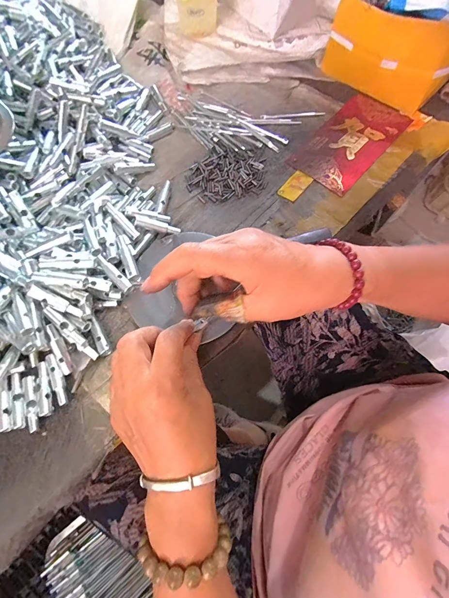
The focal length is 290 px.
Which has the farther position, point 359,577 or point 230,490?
point 230,490

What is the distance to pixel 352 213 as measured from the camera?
1.137 ft

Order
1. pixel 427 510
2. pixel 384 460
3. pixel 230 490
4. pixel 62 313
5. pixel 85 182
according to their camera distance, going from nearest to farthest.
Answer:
pixel 427 510, pixel 384 460, pixel 62 313, pixel 85 182, pixel 230 490

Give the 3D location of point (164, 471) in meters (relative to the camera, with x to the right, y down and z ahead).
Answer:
(-0.046, 0.132, 0.226)

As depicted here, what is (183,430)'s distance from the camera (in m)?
0.22

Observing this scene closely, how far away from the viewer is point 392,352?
1.464 feet

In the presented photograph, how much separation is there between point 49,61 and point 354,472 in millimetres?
599

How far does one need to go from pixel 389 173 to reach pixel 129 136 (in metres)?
0.34

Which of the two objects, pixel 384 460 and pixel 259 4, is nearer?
pixel 384 460

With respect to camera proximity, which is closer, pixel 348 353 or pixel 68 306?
pixel 68 306

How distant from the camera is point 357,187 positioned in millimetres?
362

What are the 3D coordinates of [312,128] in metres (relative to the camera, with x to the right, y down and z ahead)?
(0.120, -0.232, 0.401)

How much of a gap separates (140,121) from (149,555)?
47.2 centimetres

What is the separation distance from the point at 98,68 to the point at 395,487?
588mm

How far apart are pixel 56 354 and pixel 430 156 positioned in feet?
1.61

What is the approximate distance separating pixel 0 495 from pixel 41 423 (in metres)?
0.06

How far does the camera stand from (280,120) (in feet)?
1.32

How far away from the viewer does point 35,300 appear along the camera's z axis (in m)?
0.28

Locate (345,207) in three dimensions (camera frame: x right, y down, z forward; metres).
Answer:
(0.145, -0.109, 0.351)

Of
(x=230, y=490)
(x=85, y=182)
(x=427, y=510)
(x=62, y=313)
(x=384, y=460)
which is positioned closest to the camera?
(x=427, y=510)

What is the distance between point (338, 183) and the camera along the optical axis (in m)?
0.36

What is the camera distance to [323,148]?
0.38 metres

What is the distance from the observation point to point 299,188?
36.2 cm
